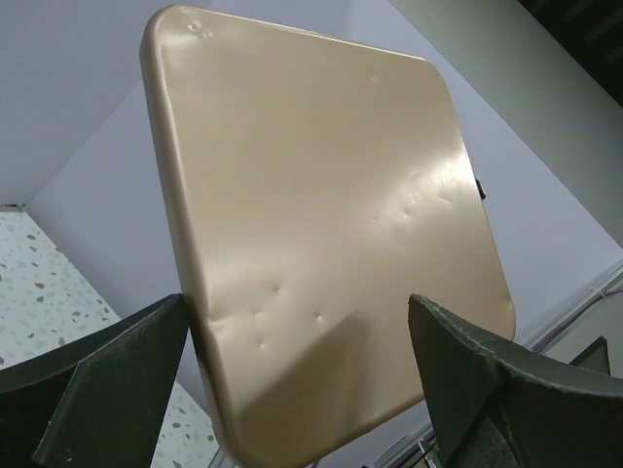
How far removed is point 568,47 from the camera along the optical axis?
2316 millimetres

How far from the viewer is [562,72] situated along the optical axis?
90.72 inches

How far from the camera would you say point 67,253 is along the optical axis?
90.5 centimetres

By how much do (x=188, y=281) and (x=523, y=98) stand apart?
2.699 metres

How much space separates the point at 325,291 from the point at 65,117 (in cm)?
88.1

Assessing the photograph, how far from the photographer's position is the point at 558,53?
2.301 meters

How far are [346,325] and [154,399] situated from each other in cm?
7.3

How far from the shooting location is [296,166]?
0.519ft

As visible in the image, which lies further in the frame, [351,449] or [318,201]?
[351,449]

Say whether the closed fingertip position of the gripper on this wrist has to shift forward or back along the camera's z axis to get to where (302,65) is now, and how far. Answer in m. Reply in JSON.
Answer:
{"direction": "forward", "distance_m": 0.024}

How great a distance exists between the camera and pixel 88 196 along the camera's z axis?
0.915 meters

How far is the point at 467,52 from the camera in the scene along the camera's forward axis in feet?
7.652

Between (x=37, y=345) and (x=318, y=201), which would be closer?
(x=318, y=201)

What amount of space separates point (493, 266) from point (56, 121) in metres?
0.896

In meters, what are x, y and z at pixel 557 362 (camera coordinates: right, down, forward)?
(0.052, 0.027, 0.081)

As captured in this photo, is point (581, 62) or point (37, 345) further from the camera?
point (581, 62)

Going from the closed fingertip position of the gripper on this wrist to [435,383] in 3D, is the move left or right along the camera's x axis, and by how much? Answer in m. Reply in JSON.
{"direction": "right", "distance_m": 0.044}

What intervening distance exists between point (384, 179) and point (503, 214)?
707 millimetres

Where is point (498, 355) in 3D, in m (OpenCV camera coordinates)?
(0.041, 0.027, 0.086)

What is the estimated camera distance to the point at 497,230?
0.797 meters

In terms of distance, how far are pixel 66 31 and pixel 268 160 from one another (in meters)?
0.714

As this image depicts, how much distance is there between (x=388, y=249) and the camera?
176 mm

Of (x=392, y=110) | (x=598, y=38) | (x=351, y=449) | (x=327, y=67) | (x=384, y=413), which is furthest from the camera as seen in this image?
(x=598, y=38)

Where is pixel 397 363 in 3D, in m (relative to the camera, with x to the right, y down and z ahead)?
(0.034, 0.054, 0.162)

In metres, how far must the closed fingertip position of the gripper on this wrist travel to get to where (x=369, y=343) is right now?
0.036

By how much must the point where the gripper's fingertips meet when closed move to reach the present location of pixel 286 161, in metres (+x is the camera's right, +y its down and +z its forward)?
(-0.005, -0.055, 0.007)

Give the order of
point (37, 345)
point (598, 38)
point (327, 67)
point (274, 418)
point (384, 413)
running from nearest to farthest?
1. point (274, 418)
2. point (384, 413)
3. point (327, 67)
4. point (37, 345)
5. point (598, 38)
